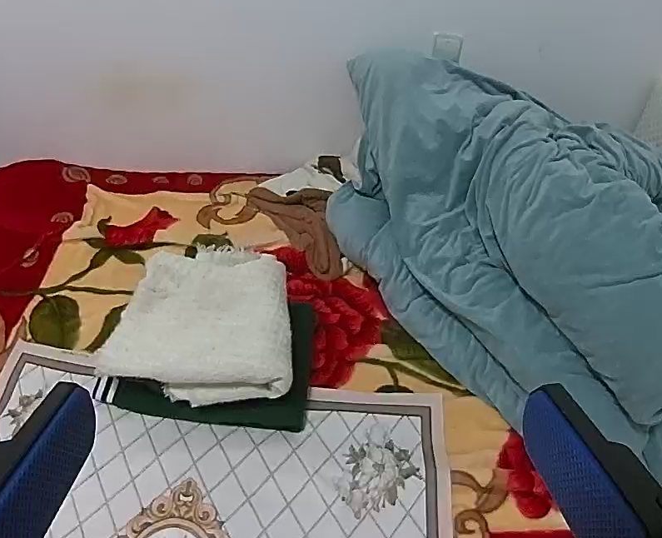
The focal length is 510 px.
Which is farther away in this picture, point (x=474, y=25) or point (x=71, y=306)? Point (x=474, y=25).
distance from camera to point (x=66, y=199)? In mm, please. 1232 millimetres.
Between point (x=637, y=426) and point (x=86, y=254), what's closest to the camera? Point (x=637, y=426).
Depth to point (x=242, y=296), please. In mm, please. 805 millimetres.
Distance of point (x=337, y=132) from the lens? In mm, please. 1322 millimetres.
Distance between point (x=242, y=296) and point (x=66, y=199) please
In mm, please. 735 millimetres.
